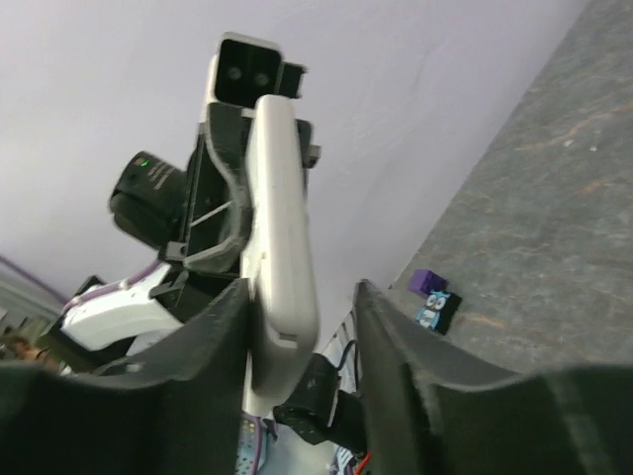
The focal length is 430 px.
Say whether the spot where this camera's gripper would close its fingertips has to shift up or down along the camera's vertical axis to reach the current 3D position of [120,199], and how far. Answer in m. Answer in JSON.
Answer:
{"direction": "up", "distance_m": 0.045}

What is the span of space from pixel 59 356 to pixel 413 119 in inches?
25.11

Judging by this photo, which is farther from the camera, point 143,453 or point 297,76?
point 297,76

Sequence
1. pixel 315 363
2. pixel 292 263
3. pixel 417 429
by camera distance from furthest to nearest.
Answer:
pixel 315 363, pixel 292 263, pixel 417 429

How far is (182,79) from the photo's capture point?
70.4cm

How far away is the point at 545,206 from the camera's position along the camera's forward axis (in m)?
0.490

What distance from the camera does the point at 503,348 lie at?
1.410 feet

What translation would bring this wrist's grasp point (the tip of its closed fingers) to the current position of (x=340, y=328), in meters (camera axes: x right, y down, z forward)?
(0.052, 0.161, 0.691)

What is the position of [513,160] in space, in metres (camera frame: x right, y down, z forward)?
(0.276, -0.107, 0.601)

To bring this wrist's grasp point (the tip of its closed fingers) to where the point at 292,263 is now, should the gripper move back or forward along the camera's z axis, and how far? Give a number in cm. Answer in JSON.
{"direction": "back", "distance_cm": 1.8}

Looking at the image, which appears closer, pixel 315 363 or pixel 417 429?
pixel 417 429

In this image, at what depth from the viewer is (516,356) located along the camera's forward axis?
1.345 ft

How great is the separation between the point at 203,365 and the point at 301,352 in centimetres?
4.9

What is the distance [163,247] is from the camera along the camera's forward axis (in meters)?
0.342

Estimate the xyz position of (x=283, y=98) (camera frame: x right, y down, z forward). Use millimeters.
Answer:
(-15, -65, 199)

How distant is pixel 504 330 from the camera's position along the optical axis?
1.454 feet

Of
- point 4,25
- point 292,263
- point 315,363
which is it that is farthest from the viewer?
point 4,25

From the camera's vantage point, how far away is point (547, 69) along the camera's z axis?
65.1cm

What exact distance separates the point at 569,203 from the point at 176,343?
478 mm

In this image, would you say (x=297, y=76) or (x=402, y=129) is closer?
(x=297, y=76)

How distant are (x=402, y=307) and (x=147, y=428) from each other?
25.05 inches

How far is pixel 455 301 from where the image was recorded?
53.7 centimetres

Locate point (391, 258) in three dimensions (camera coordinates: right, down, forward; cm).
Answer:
(14.1, 4.0, 81.3)

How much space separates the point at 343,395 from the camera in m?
0.533

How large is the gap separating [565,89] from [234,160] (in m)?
0.545

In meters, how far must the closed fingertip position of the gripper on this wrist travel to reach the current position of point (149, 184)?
0.211

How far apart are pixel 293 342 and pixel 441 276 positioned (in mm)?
526
